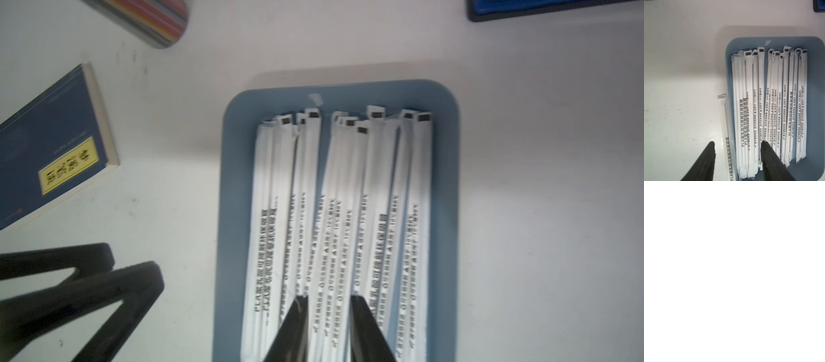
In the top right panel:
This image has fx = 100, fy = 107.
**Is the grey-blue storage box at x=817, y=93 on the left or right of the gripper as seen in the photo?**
Right.

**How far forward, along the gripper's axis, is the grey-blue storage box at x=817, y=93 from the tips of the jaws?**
Roughly 131mm ahead of the tips.

